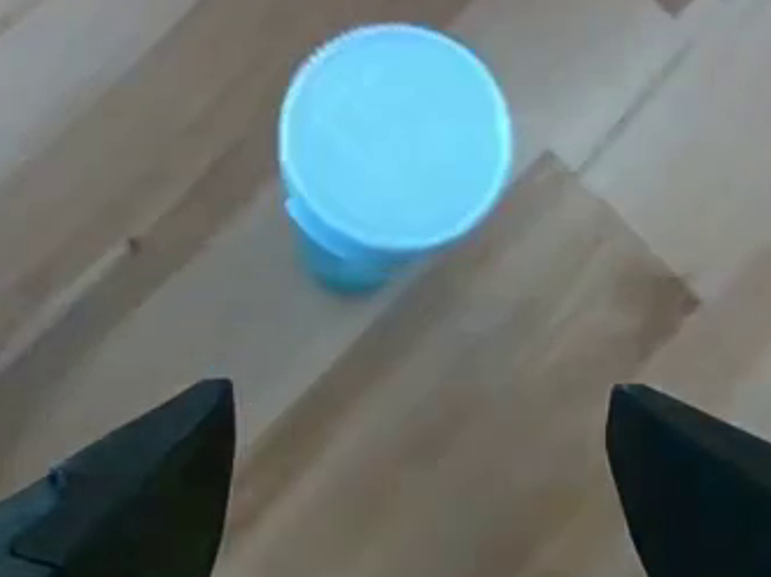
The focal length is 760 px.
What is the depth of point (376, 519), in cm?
14.4
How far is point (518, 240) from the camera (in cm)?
15.2
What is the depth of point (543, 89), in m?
0.15
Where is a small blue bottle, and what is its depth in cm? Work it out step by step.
Location: (387, 147)
Edge pixels: (327, 44), (444, 246)
Size in pixels = sqrt((444 - 327)^2 + (246 - 44)^2) = 233 px
Actual size: about 2.5 cm
Depth = focal length * actual size / size in pixels = 760 * 2.5 / 233 = 8.2 cm
